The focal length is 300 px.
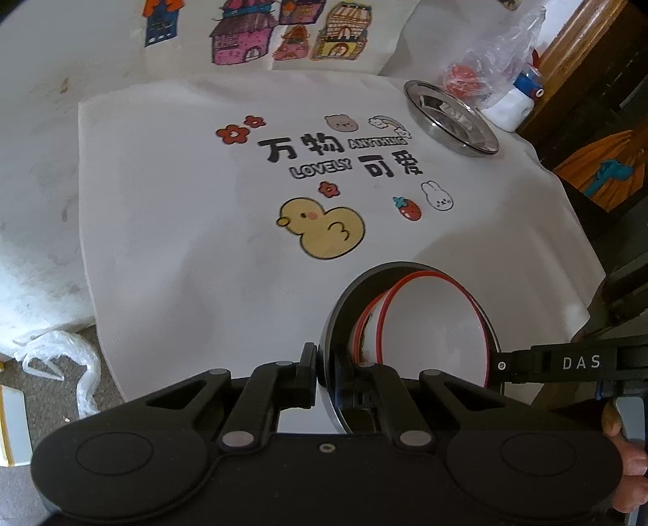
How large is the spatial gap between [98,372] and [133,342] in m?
0.68

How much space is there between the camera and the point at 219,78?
289mm

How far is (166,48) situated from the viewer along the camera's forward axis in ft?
0.75

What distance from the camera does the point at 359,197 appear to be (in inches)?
10.54

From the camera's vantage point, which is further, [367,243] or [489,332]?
[367,243]

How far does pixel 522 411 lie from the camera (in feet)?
0.20

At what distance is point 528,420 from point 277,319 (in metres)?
0.16

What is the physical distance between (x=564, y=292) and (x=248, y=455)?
1.439ft

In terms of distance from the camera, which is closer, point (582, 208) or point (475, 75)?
point (475, 75)

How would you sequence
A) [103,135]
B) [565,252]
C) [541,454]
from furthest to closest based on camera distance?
[565,252] > [103,135] > [541,454]

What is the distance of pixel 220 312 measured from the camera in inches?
7.28

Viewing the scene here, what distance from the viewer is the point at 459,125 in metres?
0.40

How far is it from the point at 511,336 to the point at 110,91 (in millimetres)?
512

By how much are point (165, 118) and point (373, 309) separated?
27.0 centimetres

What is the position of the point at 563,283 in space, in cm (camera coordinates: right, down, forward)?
(33.5, 0.6, 33.2)

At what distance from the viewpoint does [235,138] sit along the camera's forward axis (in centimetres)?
25.4

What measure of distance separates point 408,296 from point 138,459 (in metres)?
0.14

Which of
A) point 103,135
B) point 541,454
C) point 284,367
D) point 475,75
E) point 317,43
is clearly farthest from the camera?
point 475,75

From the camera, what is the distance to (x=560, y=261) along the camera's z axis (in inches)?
13.83

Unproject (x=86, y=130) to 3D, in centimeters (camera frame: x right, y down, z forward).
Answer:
(-24.1, -15.0, 20.4)

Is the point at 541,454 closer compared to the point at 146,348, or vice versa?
the point at 541,454

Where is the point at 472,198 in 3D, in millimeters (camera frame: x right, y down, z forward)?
(178, -98, 332)

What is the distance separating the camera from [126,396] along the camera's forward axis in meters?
0.14
